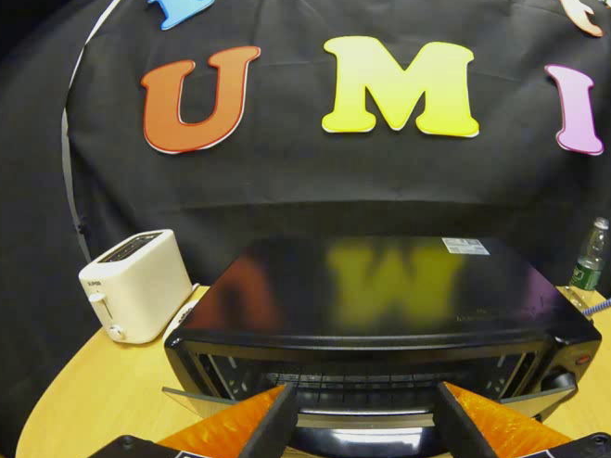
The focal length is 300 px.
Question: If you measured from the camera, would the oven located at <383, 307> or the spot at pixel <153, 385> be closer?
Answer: The oven located at <383, 307>.

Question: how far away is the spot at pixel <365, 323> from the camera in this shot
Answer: Somewhere near 175 millimetres.

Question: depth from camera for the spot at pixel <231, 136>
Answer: About 607 millimetres.

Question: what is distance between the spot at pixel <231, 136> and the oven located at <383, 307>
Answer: About 554 millimetres.

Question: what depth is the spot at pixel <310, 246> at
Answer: It's roughly 320 millimetres from the lens.

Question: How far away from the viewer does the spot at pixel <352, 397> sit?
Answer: It's 252 millimetres away.

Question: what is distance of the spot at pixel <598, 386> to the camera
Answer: Roughly 187 millimetres.

